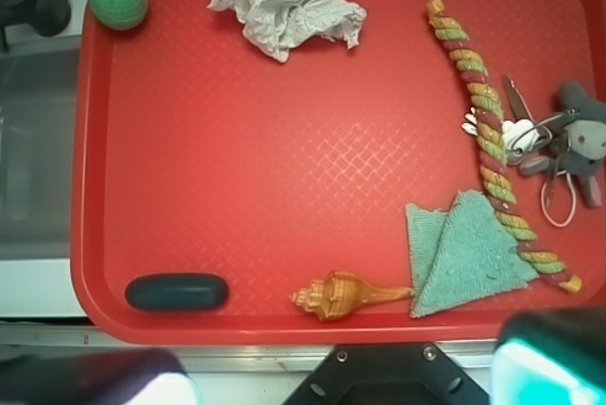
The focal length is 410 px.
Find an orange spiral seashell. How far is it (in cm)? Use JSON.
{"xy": [341, 296], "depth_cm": 25.4}
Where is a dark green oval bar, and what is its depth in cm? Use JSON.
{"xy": [177, 291], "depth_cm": 25.7}
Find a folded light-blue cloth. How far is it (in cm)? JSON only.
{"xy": [461, 254], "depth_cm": 26.8}
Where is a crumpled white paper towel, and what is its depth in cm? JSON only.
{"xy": [285, 9], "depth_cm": 27.7}
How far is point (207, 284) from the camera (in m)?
0.260
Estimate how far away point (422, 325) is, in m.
0.269
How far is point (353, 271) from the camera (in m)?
0.281
